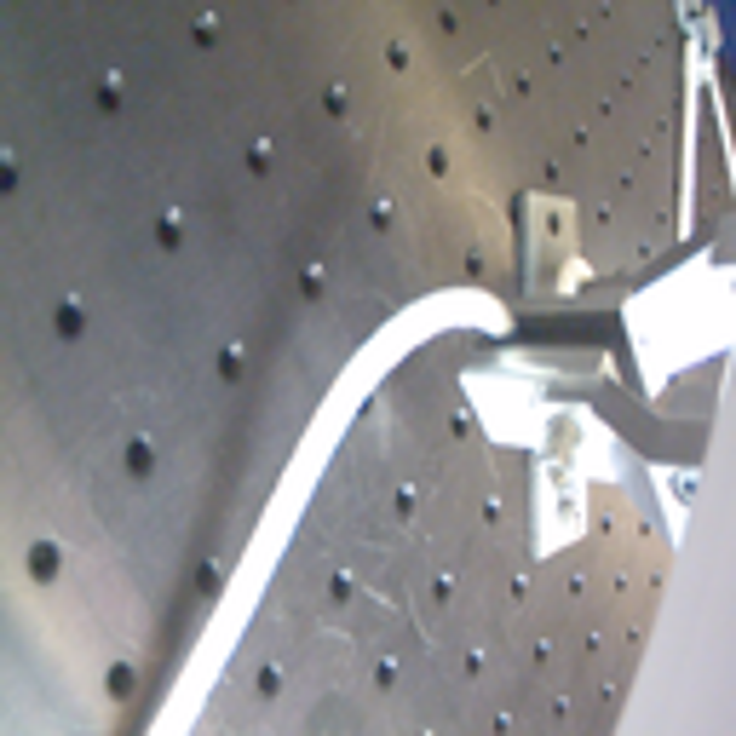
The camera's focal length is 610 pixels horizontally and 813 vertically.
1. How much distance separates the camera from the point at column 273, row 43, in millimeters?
It's roughly 135 mm from the lens.
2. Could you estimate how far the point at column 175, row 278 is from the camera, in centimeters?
The depth is 12.1 cm.
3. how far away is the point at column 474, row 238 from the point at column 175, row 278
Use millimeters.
It's about 90 mm.
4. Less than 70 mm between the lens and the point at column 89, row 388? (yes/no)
No
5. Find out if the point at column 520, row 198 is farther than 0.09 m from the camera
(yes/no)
Yes
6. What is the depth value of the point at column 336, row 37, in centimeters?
Maybe 14.5 cm.
